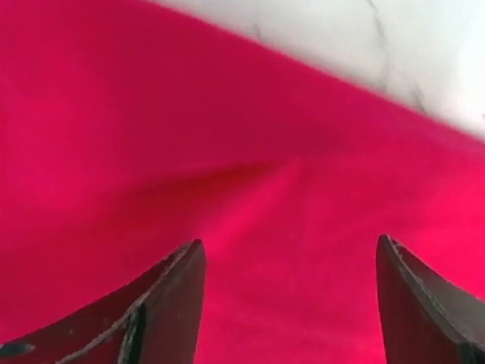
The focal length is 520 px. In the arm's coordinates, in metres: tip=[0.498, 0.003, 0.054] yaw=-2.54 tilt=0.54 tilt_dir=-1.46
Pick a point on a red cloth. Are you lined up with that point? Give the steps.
Red cloth: at (66, 128)
Spot straight below the gripper: (262, 206)
Error right in the picture ≈ -0.058 m
Error up in the picture ≈ 0.034 m
Picture right, in the arm's axes = (cos(yaw), sin(yaw)) = (cos(-2.54), sin(-2.54)) = (-0.824, -0.566)
Picture up, in the arm's axes = (-sin(yaw), cos(yaw)) = (0.566, -0.824)
Move = error right · picture right + error up · picture up = -0.058 · (-0.824, -0.566) + 0.034 · (0.566, -0.824) = (0.067, 0.005) m
Goal = tip + move = (0.498, 0.003) + (0.067, 0.005) = (0.565, 0.008) m
Length of the move = √(0.067² + 0.005²) = 0.067 m
Lined up (within 0.02 m)? 0.067 ≥ 0.02, so no
